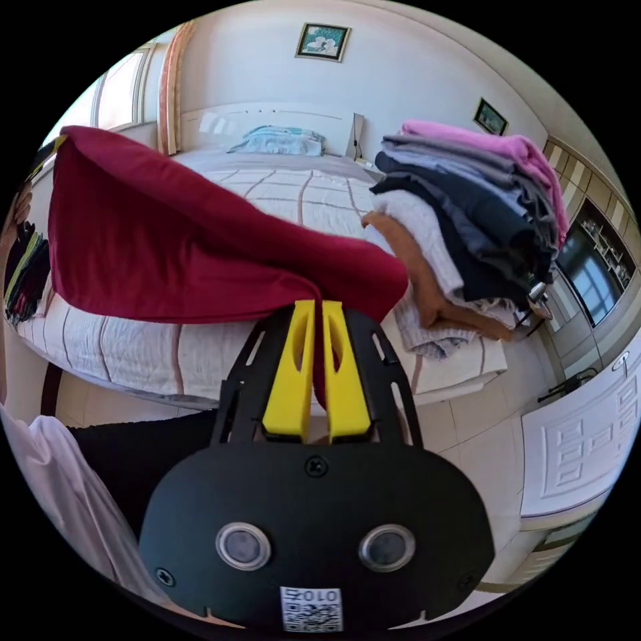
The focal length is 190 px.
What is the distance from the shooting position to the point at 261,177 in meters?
0.68

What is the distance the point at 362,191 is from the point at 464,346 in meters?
0.79

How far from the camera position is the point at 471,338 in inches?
10.79

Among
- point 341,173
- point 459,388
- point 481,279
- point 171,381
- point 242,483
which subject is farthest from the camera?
point 341,173

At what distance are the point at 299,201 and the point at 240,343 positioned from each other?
1.753ft

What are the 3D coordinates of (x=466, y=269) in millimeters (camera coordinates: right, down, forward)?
(191, -76, 197)

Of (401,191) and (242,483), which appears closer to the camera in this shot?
(242,483)

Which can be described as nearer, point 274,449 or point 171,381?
point 274,449

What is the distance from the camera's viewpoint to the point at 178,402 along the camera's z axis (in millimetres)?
281

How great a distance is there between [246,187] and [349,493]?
862 mm

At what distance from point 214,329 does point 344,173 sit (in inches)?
46.24

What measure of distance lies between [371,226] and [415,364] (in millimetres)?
345

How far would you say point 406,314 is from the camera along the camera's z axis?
0.30 m

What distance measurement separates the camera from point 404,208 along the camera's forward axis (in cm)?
28.1

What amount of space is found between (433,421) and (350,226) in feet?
3.58

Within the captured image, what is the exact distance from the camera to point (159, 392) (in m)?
0.25

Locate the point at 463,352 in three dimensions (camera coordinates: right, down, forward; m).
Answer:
(0.289, 0.050, 0.317)

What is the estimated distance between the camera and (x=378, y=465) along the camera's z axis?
44 mm

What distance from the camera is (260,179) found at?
659mm

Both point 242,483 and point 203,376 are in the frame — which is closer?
point 242,483

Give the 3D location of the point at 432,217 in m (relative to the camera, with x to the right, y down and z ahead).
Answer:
(0.169, -0.167, 0.228)

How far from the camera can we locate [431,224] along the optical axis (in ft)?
0.74

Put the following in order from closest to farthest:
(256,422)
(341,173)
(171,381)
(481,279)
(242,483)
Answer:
(242,483) → (256,422) → (481,279) → (171,381) → (341,173)
